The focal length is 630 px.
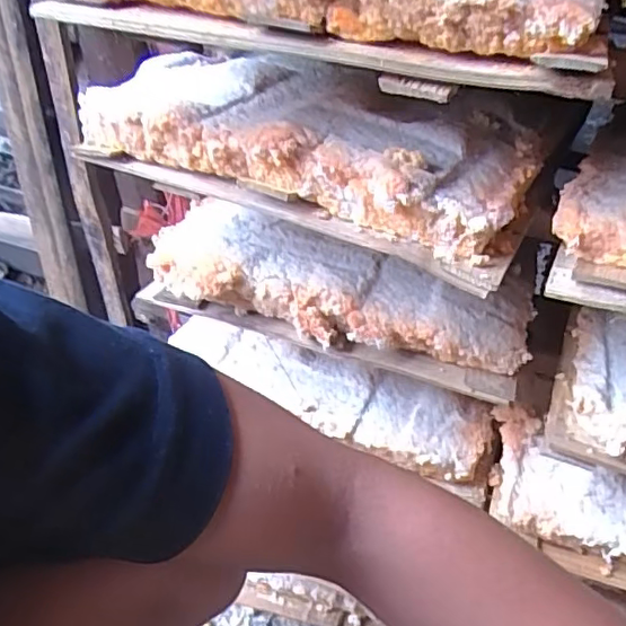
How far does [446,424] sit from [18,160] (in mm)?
341

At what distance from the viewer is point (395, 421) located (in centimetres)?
38.1

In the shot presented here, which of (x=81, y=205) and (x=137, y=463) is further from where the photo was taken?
(x=81, y=205)

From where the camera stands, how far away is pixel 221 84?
1.137 ft

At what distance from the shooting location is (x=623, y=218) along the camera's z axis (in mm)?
253

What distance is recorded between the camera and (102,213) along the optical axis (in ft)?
1.449

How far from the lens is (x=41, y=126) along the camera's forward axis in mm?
436

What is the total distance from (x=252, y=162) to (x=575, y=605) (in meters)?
0.226

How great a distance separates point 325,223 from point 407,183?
45mm

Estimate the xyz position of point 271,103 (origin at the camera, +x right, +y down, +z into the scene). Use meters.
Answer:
(-0.019, -0.104, 0.323)

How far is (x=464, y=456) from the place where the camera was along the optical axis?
0.369 metres

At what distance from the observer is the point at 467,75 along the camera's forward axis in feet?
0.724

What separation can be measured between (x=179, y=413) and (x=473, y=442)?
21.9 cm

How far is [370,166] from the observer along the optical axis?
0.268 m

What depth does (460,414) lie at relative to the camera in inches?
15.22

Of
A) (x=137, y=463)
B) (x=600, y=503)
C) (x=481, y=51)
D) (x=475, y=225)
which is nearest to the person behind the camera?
(x=137, y=463)

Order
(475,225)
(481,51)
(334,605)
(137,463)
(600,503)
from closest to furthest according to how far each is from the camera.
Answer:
(137,463)
(481,51)
(475,225)
(600,503)
(334,605)

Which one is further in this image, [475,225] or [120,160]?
[120,160]

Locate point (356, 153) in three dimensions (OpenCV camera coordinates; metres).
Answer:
(0.020, -0.068, 0.273)

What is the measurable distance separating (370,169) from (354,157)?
11 millimetres

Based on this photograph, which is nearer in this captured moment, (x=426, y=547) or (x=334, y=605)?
(x=426, y=547)

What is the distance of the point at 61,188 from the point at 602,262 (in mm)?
365

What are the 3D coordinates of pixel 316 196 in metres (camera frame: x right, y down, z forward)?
(0.003, -0.052, 0.286)
